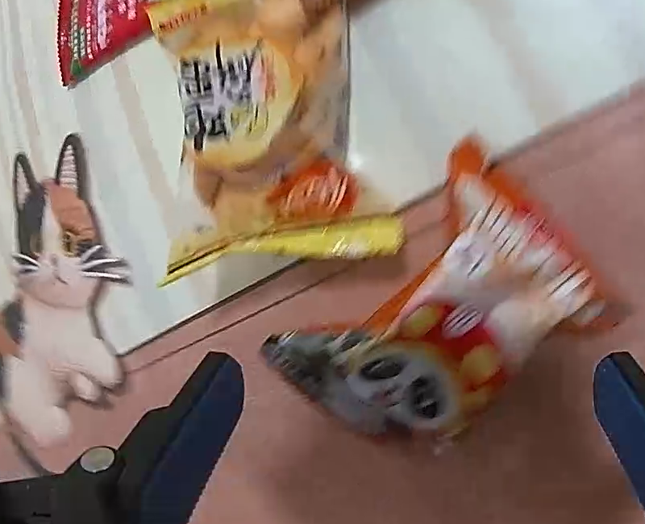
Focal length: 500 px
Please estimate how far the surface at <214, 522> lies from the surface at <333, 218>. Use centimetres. 21.8
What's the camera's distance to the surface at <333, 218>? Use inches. 7.0
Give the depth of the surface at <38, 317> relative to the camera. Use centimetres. 31.2
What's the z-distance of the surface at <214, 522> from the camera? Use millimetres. 277
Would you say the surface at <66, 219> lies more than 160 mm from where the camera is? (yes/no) yes
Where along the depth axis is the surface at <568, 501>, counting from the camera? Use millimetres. 184
